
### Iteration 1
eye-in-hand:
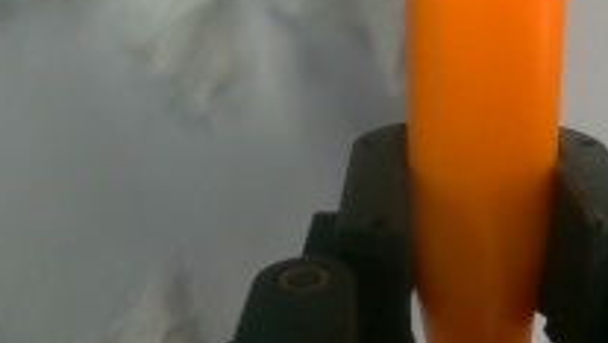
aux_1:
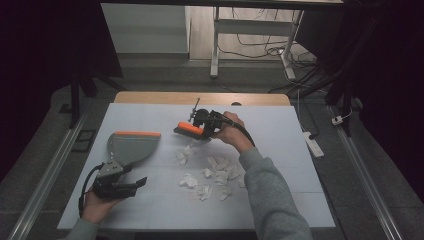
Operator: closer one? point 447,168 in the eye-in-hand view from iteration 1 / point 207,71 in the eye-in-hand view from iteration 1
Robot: point 447,168 in the eye-in-hand view from iteration 1

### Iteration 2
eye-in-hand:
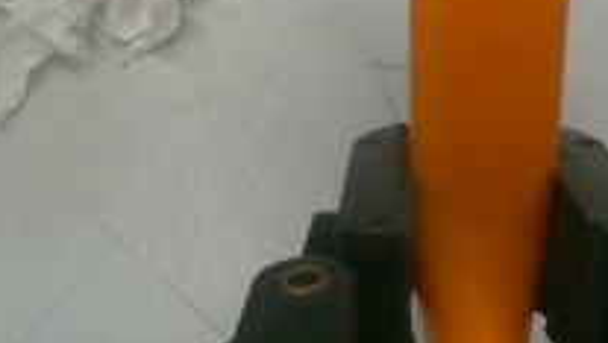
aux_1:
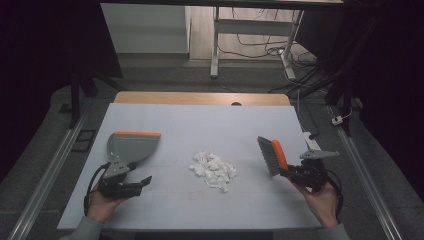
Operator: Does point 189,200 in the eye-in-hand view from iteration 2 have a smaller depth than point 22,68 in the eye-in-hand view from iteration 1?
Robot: Nope
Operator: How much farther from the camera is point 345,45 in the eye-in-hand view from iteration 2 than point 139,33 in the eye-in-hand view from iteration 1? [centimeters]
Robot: 6.0
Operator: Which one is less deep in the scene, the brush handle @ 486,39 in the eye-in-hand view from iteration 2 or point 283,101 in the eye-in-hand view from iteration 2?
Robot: brush handle @ 486,39 in the eye-in-hand view from iteration 2
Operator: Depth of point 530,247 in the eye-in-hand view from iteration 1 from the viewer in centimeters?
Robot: 8.8
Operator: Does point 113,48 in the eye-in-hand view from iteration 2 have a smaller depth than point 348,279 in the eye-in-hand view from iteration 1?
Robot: Nope
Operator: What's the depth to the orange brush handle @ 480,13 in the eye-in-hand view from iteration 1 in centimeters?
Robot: 8.0
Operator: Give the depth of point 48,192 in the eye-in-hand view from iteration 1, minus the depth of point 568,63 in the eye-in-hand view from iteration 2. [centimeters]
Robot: -3.0
